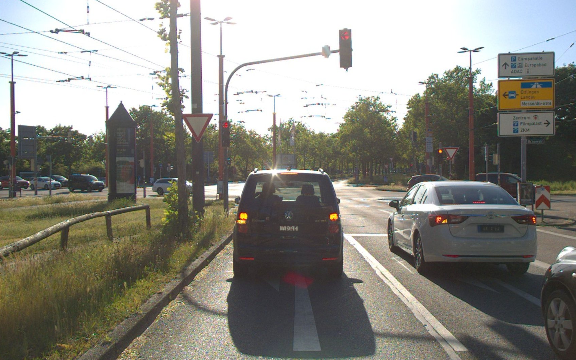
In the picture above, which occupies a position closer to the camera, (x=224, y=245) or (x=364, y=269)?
(x=364, y=269)

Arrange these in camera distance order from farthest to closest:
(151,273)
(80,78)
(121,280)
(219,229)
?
1. (80,78)
2. (219,229)
3. (151,273)
4. (121,280)

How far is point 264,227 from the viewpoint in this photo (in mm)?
7947

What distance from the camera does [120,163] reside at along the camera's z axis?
2980 centimetres

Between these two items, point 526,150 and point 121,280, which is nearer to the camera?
point 121,280

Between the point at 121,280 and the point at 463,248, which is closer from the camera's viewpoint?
the point at 121,280

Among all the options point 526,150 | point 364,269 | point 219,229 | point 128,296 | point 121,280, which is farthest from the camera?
point 526,150

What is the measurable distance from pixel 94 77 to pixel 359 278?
1690 cm

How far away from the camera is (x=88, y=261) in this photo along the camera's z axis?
298 inches

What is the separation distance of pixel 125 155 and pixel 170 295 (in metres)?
24.7

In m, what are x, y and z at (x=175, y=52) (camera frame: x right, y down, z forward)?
(-2.52, -2.74, 12.26)

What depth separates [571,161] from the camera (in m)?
66.1

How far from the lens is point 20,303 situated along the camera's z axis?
16.3ft

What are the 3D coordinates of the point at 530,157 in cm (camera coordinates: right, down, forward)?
(3194, -278, 7162)

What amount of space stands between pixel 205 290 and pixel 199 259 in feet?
6.61

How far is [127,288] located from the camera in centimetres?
677

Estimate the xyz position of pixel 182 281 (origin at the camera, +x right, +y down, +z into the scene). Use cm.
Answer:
(-141, 130, 735)

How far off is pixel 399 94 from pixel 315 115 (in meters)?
5.68

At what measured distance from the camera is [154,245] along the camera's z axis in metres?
10.0

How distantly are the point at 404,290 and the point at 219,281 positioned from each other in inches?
105

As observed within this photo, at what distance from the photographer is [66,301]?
17.7ft

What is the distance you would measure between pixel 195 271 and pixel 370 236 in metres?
7.00

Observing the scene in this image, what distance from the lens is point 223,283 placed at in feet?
26.0
